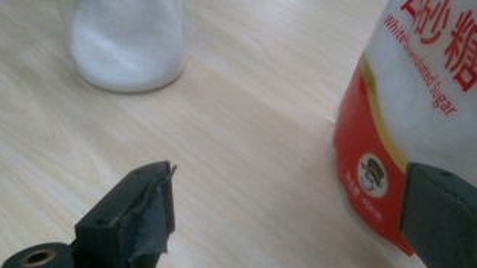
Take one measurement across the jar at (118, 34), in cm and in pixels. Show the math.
Actual size ≈ 7.1 cm
Endpoints: (67, 34), (182, 34)
Apparent size = 182 − 67 = 115 px
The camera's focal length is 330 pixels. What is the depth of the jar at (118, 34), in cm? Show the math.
Depth = focal length × actual size / apparent size = 330 × 7.1 / 115 = 20.4 cm
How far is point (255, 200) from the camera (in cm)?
18.8
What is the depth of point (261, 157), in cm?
21.1
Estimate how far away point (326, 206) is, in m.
0.194
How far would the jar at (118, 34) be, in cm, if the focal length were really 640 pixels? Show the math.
Depth = focal length × actual size / apparent size = 640 × 7.1 / 115 = 39.5 cm
